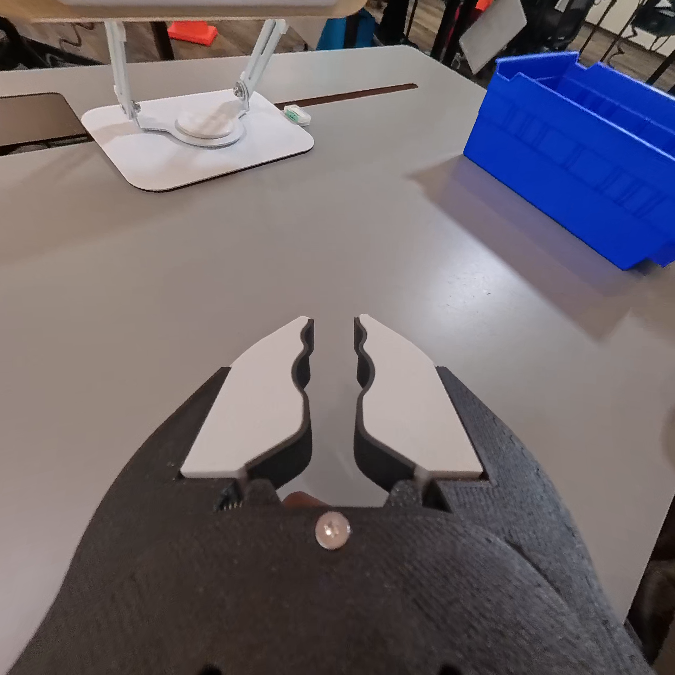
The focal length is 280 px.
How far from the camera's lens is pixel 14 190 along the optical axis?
254 millimetres

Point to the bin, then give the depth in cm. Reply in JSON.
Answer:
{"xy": [584, 164], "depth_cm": 31.7}

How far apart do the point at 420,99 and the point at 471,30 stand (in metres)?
3.02

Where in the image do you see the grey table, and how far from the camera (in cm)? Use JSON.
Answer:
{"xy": [219, 255], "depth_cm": 25.4}

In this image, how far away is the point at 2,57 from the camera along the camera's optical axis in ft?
4.16

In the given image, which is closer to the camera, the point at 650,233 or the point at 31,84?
the point at 650,233

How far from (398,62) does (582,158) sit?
1.547ft

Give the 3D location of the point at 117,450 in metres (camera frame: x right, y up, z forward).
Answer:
(-0.131, -0.067, 0.168)

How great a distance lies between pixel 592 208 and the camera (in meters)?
0.33

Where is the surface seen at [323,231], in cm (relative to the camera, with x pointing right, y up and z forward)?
(-1.5, 11.0, 29.2)

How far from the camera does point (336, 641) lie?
3.9cm

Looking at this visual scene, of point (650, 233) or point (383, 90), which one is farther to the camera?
point (383, 90)

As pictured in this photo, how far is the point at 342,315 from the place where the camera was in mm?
243

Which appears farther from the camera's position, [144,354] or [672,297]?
[672,297]

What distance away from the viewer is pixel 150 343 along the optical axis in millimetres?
204

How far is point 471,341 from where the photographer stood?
0.822 ft

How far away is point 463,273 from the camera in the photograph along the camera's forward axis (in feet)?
0.96

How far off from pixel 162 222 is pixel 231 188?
0.268 ft
